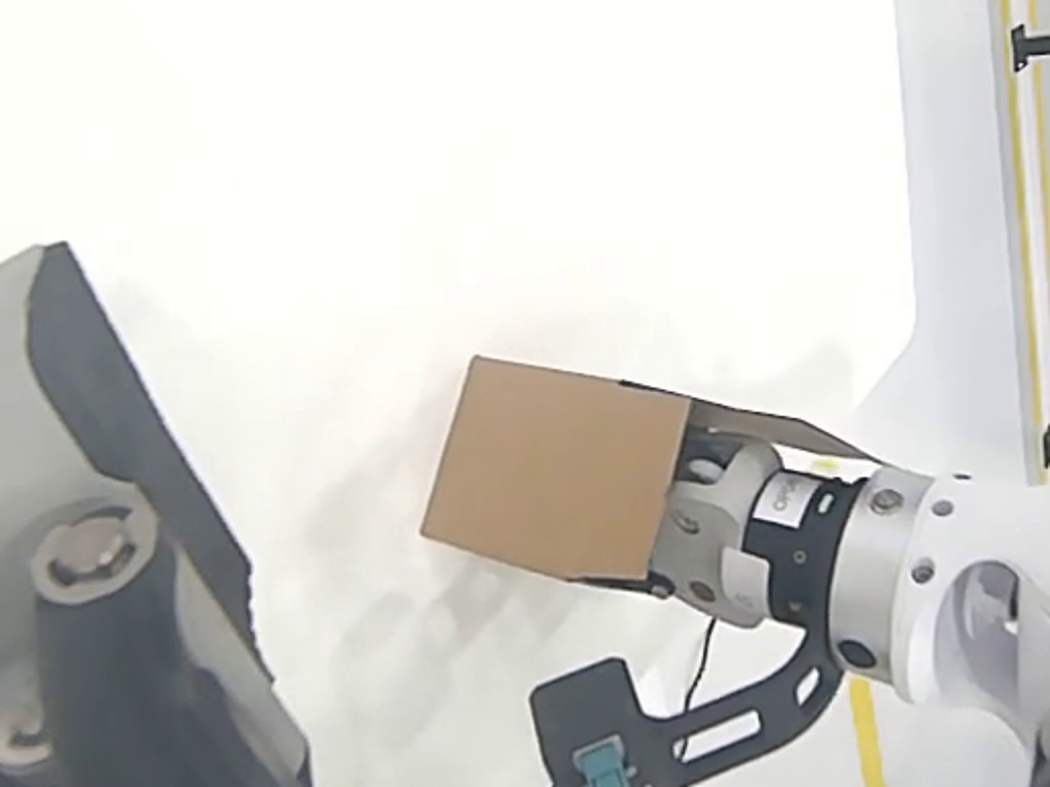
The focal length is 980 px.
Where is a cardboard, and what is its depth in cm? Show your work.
Position in the image: (551, 469)
Endpoints: (621, 581), (663, 390)
Size in pixels = √((663 - 621)² + (581 - 390)²) = 196 px
True size ≈ 7.2 cm
Distance = focal length · true size / size in pixels = 980 · 7.2 / 196 = 36.0 cm
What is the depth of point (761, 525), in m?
0.354
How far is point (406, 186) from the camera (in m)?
0.393
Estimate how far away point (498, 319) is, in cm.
44.4
